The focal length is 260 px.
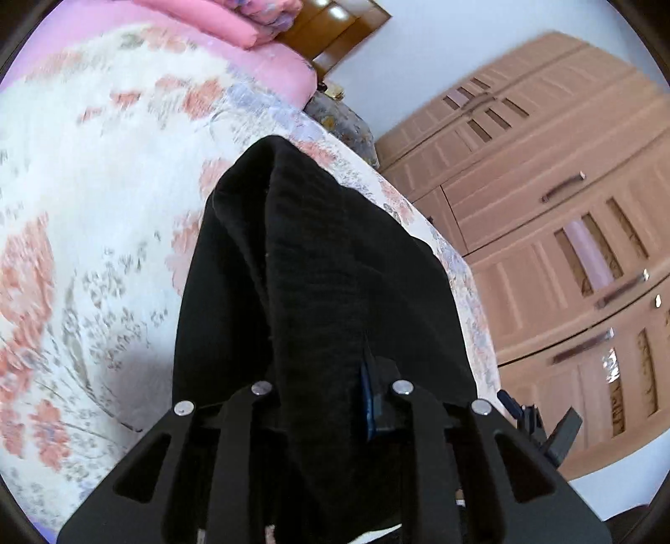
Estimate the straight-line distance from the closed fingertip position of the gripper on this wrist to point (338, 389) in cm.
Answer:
5.0

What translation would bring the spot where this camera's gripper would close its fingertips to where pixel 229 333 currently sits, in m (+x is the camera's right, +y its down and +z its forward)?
(-0.060, -0.002, 0.008)

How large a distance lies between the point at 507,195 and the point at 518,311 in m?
0.436

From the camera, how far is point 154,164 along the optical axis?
0.160m

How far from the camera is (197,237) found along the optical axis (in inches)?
6.62

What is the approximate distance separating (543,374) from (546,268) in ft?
1.022

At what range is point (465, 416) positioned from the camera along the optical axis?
0.213 feet

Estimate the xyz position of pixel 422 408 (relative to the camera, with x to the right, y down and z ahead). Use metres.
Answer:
(0.027, 0.040, 0.067)

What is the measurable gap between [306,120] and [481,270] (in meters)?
0.700

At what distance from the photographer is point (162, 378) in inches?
4.47

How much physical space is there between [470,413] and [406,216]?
1.585 ft

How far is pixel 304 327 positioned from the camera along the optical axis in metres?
0.087

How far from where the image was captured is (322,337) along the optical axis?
8.9 centimetres

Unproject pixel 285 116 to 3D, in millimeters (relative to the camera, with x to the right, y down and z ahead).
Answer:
(-75, -248, 342)

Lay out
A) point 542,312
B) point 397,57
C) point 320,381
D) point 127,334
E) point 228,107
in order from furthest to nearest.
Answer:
point 397,57
point 542,312
point 228,107
point 127,334
point 320,381

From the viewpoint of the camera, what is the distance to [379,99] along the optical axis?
141.5 centimetres

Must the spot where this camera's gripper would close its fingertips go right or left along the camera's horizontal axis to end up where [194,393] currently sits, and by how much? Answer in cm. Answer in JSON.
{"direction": "left", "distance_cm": 7.7}

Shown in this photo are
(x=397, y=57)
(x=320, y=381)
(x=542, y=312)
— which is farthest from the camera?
(x=397, y=57)

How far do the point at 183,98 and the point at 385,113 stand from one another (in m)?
1.671

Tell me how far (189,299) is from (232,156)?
161 millimetres

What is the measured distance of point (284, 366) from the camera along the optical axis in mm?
78

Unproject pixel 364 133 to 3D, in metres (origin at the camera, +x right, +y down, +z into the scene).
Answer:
(0.178, -0.841, 1.354)

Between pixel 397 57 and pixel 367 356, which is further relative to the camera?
pixel 397 57

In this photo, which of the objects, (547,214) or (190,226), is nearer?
(190,226)

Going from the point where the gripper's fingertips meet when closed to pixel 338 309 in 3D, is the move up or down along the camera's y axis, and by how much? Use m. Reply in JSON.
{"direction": "up", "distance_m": 0.022}

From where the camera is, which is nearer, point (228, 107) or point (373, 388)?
point (373, 388)

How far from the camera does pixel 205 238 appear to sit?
0.509 feet
